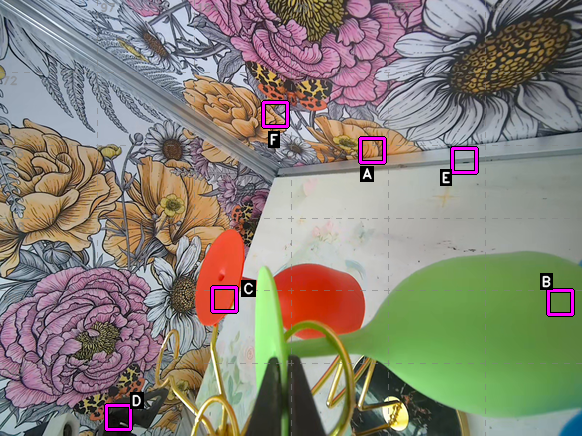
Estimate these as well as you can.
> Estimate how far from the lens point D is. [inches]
13.6 inches.
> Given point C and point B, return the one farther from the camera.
Point C.
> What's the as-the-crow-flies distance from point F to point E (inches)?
14.5 inches.
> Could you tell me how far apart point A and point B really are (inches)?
18.2 inches.
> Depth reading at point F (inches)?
21.7 inches.
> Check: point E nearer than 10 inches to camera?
No.
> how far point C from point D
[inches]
13.7 inches.
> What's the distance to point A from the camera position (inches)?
21.2 inches.
